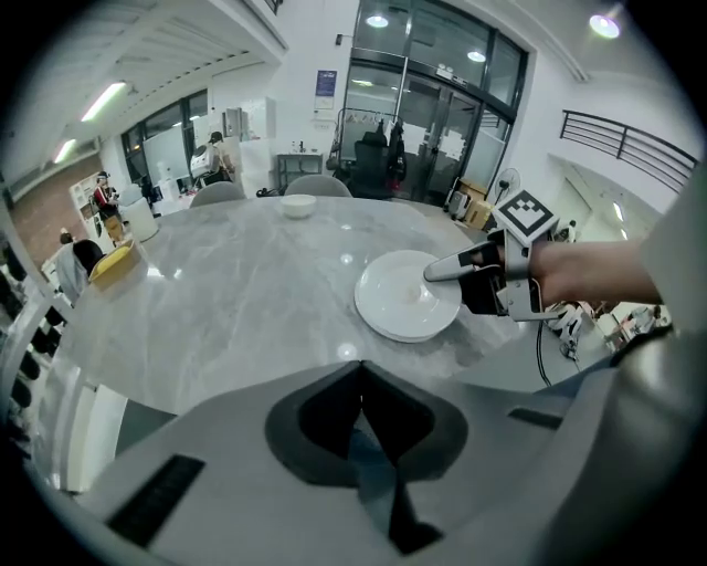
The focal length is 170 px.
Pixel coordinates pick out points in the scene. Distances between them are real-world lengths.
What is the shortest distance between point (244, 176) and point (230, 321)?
314.9 centimetres

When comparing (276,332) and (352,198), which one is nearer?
(276,332)

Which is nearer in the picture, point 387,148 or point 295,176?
point 387,148

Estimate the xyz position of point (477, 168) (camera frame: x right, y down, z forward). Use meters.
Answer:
(2.624, -2.474, 2.795)

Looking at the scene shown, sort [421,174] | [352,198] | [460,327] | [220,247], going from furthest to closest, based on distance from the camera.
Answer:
[421,174] → [352,198] → [220,247] → [460,327]

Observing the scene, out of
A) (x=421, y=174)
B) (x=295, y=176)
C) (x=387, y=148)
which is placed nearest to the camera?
(x=387, y=148)

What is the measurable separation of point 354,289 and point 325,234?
19.0 centimetres

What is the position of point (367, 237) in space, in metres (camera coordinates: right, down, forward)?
(0.023, -0.112, 0.420)

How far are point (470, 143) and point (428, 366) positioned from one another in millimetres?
4315

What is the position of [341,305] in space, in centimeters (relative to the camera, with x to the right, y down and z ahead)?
(-2.6, 3.9, 25.6)

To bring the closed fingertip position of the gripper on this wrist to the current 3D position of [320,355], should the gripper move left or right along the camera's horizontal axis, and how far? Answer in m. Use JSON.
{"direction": "left", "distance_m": 0.055}

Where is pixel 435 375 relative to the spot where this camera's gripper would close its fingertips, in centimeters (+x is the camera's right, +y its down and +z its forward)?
(9.4, 7.2, 8.2)

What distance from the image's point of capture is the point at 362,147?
1931mm

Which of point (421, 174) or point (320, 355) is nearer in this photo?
point (320, 355)

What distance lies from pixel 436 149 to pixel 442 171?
0.478 meters

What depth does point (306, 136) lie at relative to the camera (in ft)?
7.325

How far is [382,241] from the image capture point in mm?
415

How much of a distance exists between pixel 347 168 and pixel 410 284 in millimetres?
3113

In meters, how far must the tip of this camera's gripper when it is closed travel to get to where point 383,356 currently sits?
0.108

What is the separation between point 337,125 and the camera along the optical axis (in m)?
2.171

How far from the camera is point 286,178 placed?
8.553 ft

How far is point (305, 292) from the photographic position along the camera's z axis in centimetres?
26.6

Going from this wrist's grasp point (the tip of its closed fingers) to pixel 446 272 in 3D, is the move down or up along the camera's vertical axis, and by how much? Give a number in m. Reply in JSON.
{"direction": "up", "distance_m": 0.065}

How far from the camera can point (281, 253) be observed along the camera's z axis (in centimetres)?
32.9

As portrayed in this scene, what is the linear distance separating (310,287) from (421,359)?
0.202 m

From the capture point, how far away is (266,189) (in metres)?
2.133

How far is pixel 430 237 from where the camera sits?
0.479 m
